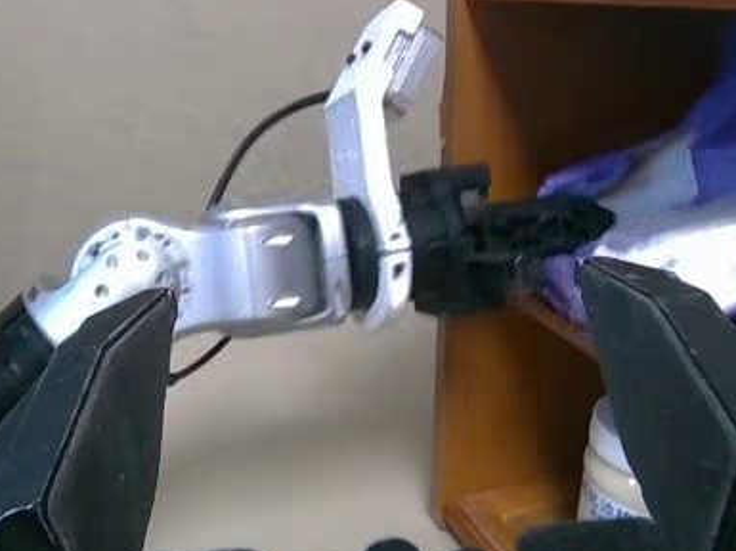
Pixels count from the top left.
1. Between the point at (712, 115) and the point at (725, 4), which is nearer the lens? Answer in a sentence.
Comparing how far the point at (725, 4) and the point at (712, 115) are from the camera, the nearer is the point at (725, 4).
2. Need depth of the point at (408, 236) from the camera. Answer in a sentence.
The depth of the point at (408, 236) is 32.5 centimeters.
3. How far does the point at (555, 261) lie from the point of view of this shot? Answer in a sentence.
The camera sees the point at (555, 261) at a depth of 34.1 centimeters.
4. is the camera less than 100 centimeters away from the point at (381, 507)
yes
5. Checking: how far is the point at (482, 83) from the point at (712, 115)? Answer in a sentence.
The distance separating the point at (482, 83) and the point at (712, 115) is roughly 10.6 centimeters.
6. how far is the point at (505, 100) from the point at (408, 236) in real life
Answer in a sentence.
distance from the point at (408, 236) to the point at (505, 100) is roughly 11.5 centimeters
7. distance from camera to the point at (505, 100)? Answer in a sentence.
By my estimate, the point at (505, 100) is 39.4 centimeters from the camera.
